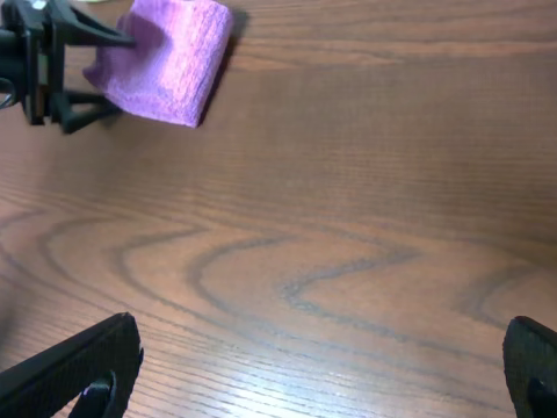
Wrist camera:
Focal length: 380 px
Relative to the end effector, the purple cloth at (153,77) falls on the left.
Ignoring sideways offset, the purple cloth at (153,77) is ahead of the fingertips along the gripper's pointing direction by 36 centimeters.
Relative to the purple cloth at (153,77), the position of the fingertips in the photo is lower.
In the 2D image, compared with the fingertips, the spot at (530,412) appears lower.
